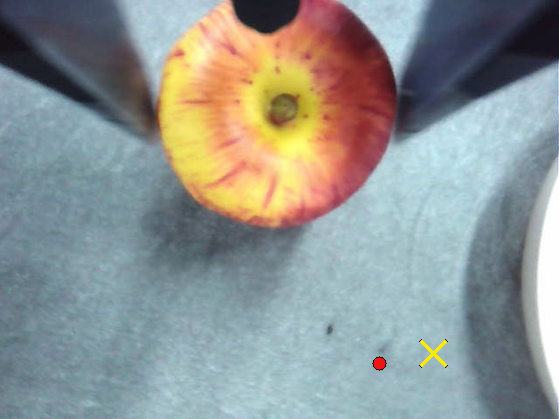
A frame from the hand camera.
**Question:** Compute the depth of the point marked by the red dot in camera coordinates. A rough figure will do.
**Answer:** It's about 7 inches away.

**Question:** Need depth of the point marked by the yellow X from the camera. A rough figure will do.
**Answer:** Depth: 7 inches.

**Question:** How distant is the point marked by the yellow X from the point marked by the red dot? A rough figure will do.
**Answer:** Around 1 inch, point to point.

